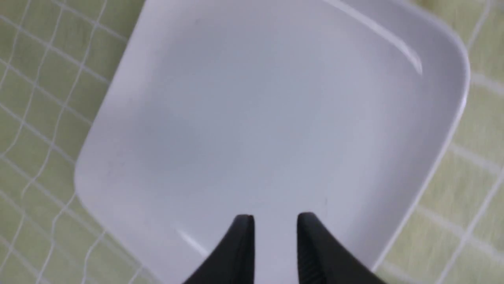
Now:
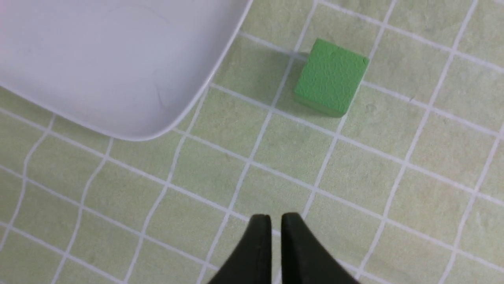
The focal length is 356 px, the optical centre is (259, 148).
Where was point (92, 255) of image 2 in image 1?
out of view
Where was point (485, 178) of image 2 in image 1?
out of view
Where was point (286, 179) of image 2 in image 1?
out of view
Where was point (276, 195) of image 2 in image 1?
out of view
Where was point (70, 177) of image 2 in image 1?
out of view
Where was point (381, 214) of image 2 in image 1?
out of view
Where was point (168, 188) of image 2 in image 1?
out of view
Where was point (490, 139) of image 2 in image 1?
out of view
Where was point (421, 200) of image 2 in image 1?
out of view
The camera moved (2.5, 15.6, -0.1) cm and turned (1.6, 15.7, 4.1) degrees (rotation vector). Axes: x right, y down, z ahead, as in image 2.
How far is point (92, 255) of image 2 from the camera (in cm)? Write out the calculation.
Match in image 1: out of view, so can't triangulate
Estimated depth ≈ 26.1 cm
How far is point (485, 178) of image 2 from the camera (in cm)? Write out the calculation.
Match in image 1: out of view, so can't triangulate
Estimated depth ≈ 23.7 cm
